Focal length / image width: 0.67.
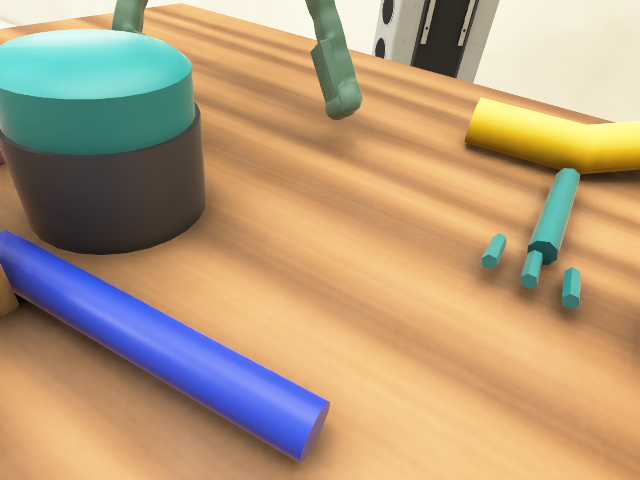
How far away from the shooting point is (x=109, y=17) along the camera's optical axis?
16.29 inches

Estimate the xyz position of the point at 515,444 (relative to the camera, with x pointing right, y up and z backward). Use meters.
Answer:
(0.054, -0.056, -0.120)

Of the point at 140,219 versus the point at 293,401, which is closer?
the point at 293,401

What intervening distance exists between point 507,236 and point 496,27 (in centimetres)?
152.1

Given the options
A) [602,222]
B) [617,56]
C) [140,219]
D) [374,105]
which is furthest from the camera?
[617,56]

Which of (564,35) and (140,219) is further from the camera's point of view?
(564,35)

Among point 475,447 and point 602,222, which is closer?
point 475,447

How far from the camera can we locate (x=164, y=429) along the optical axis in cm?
11.3

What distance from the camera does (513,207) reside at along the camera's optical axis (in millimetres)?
218

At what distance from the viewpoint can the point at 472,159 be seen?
0.256 meters

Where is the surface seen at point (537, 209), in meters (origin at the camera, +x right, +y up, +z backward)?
(0.109, 0.015, -0.219)

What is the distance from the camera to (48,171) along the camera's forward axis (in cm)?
13.9

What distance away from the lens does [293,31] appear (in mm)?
1848

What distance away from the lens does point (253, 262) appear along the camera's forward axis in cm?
16.6

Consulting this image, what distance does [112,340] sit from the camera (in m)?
0.120

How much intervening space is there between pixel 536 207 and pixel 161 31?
352mm

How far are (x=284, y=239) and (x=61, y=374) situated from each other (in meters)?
0.090

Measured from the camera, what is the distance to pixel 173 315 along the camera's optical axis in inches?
5.61

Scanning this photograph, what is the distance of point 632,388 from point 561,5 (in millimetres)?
1552

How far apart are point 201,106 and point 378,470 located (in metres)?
0.235

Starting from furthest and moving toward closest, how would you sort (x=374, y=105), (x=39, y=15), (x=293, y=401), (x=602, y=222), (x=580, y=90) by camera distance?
1. (x=39, y=15)
2. (x=580, y=90)
3. (x=374, y=105)
4. (x=602, y=222)
5. (x=293, y=401)

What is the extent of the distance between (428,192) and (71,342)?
6.57 inches

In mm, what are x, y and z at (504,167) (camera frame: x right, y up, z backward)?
(106, 42, -252)
